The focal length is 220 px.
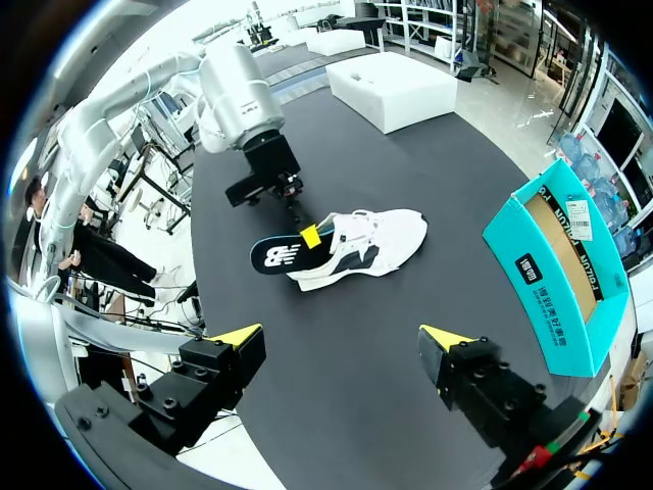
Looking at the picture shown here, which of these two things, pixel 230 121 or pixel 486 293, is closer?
pixel 230 121

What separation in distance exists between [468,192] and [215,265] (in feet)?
2.22

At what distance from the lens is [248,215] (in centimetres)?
53.8

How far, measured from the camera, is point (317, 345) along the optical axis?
0.39 m

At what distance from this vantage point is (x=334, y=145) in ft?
1.90

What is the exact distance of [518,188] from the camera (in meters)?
0.42

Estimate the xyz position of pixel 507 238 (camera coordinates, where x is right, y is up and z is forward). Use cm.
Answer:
(31.8, 2.4, 32.1)

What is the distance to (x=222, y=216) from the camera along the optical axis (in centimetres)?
56.0

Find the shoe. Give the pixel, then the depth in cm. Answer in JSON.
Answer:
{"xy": [360, 246], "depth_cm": 36.3}

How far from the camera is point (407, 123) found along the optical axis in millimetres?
550

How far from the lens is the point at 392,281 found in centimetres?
40.9

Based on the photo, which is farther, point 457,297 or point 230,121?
point 457,297

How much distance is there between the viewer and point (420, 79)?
1.461 feet

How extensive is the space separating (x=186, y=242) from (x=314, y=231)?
74.53 inches

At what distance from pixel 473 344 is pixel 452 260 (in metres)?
0.37

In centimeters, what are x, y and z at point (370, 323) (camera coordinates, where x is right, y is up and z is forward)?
(5.5, -13.6, 38.7)

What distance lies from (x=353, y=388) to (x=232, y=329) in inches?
11.84

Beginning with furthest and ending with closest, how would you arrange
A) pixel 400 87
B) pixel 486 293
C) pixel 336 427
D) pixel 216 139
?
1. pixel 400 87
2. pixel 486 293
3. pixel 336 427
4. pixel 216 139
